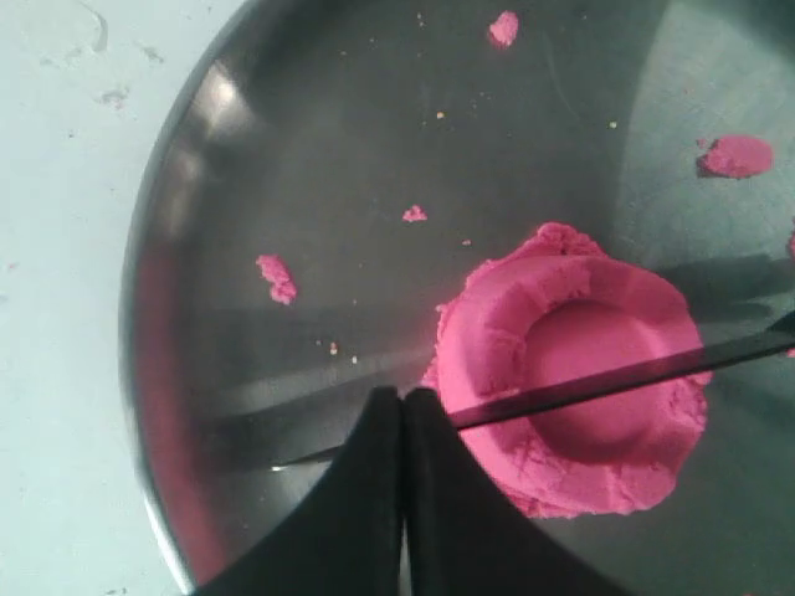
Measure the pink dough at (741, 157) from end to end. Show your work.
Real size ≈ 2.3 cm
Edges: (702, 157), (773, 157)
Size in the image = 773 − 702 = 71 px
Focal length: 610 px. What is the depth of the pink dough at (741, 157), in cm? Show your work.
Distance = focal length × real size / size in the image = 610 × 2.3 / 71 = 19.8 cm
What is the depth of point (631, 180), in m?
0.187
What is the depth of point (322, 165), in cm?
17.4
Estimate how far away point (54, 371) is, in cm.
16.0
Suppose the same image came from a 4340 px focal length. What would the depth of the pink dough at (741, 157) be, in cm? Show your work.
Distance = focal length × real size / size in the image = 4340 × 2.3 / 71 = 140.6 cm
